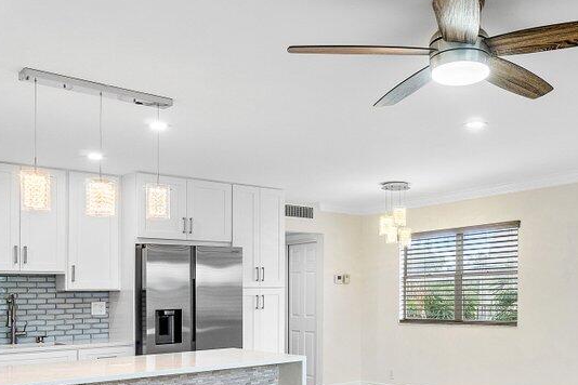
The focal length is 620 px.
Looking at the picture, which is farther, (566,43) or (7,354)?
(7,354)

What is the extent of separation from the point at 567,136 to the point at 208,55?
109 inches

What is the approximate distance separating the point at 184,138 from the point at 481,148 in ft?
7.74

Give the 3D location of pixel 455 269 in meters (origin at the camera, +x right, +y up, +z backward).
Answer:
(2.01, -0.92, -7.18)

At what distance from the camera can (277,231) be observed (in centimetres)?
717

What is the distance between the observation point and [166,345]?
6.18 metres

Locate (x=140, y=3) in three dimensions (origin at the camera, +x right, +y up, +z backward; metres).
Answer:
(-0.57, 0.76, -2.90)

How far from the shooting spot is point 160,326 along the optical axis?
6.19 m

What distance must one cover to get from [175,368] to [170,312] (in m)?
2.68

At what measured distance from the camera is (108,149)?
220 inches

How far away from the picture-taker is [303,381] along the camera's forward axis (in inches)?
154

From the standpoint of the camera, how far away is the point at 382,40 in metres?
3.15

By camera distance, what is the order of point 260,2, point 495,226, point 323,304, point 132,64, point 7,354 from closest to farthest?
point 260,2 → point 132,64 → point 7,354 → point 495,226 → point 323,304

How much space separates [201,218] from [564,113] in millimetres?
3848

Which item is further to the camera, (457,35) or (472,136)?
(472,136)

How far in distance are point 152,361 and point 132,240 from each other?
2.44 meters

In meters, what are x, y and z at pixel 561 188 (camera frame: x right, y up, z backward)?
(2.80, 0.06, -6.01)

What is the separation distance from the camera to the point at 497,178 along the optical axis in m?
6.31

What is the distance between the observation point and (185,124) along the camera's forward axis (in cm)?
473

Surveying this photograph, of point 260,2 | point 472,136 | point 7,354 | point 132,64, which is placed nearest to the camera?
point 260,2

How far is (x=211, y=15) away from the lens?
2.96 metres

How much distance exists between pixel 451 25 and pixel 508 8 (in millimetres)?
486

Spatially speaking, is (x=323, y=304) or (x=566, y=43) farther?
(x=323, y=304)
